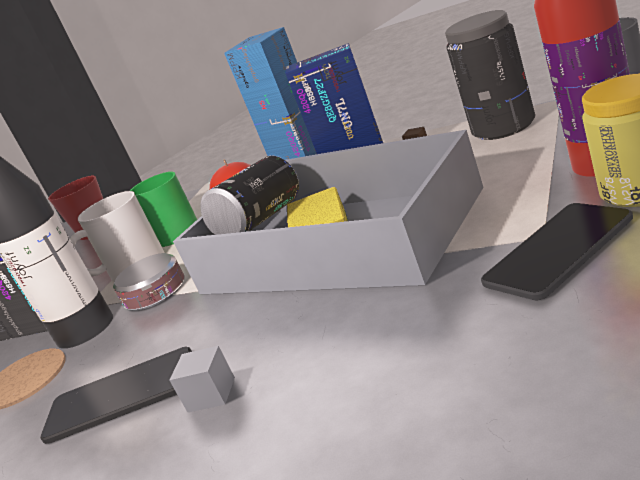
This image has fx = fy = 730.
i need the depth for the phone at pixel <556, 250>
In cm, please. Roughly is fine. Tell me briefly.
The distance between the lens and the phone at pixel <556, 250> is 67 centimeters.
i need the depth for the cube at pixel <202, 379>
In cm, please. Roughly is fine. Tell me briefly.
The distance between the lens and the cube at pixel <202, 379> is 65 centimeters.
i need the depth for point <42, 259>
In cm, please. Roughly is fine. Tell me briefly.
The distance between the lens and point <42, 259> is 83 centimeters.
i need the depth for point <382, 229>
In cm, please. Roughly is fine. Tell me briefly.
The distance between the lens and point <382, 229> is 70 centimeters.
i need the depth for the mug at pixel <165, 206>
In cm, please. Roughly is fine. Tell me briefly.
The distance between the lens and the mug at pixel <165, 206> is 104 centimeters.
i need the depth for point <154, 57>
In cm, please. Roughly is fine. Tell me briefly.
The distance between the lens and point <154, 57> is 417 centimeters.
Give me the depth of point <174, 220>. In cm, please. Roughly is fine. Tell me briefly.
Point <174, 220> sits 105 centimeters from the camera.
Does point <18, 58> or point <175, 99> sit farther from the camera? Tell me briefly.
Ranking point <18, 58> and point <175, 99> by depth, the farther comes out as point <175, 99>.
